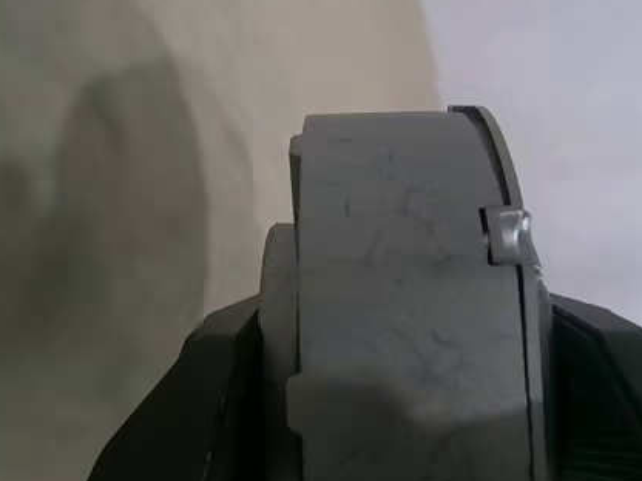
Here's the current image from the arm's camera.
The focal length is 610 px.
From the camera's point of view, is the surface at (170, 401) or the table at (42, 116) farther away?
That would be the table at (42, 116).
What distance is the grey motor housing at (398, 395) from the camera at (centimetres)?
I'd estimate 7.2 centimetres.
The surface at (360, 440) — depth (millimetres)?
I'd estimate 71 millimetres.
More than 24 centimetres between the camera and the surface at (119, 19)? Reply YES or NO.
NO
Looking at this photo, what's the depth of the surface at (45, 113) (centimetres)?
The depth is 11.7 centimetres.
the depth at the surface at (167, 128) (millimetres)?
Estimated at 157 millimetres.
